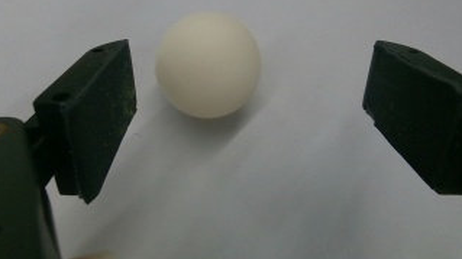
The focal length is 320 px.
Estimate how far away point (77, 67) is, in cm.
8.4
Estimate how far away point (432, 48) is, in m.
0.166
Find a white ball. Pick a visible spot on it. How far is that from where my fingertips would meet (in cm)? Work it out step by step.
Where the fingertips would meet: pixel (243, 73), depth ≈ 10.8 cm
White ball: pixel (207, 57), depth ≈ 10.5 cm
Forward = object depth - fingertip depth = 10.5 - 10.8 = -0.3 cm
Right of the fingertips ≈ -1.2 cm
Down from the fingertips ≈ -0.5 cm
Straight-line distance = √(forward² + right² + down²) = √((-0.3)² + (-1.2)² + (-0.5)²) = 1.3 cm
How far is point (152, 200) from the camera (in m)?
0.114
